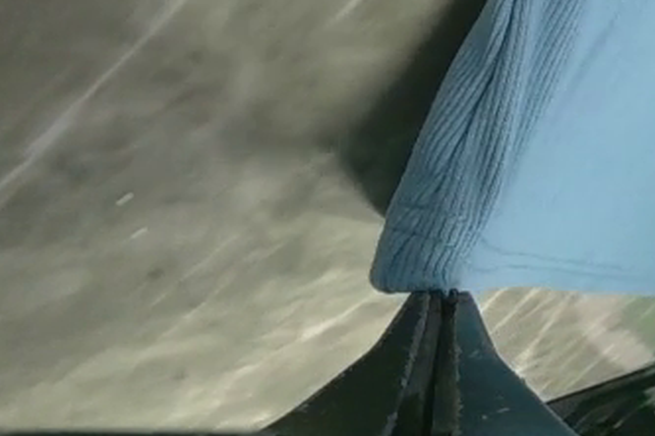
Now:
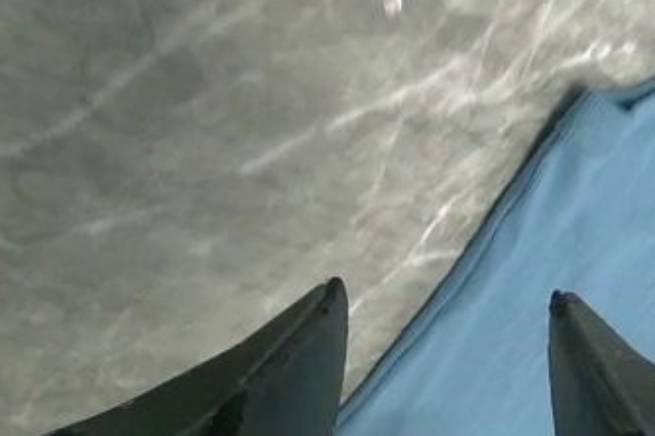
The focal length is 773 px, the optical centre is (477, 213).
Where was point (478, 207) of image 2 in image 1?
out of view
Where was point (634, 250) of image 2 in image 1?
out of view
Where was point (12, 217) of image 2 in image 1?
out of view
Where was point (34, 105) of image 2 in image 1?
out of view
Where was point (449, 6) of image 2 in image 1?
out of view
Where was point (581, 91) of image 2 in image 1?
out of view
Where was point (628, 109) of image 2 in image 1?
out of view
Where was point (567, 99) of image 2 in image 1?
out of view
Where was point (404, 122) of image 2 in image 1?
out of view
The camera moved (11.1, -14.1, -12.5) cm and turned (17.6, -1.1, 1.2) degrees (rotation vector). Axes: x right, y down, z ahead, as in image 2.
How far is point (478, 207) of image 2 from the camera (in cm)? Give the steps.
Match in image 1: out of view, so can't triangulate
Estimated depth ≈ 30.0 cm
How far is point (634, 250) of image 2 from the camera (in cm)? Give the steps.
Match in image 1: out of view, so can't triangulate
Estimated depth ≈ 39.3 cm
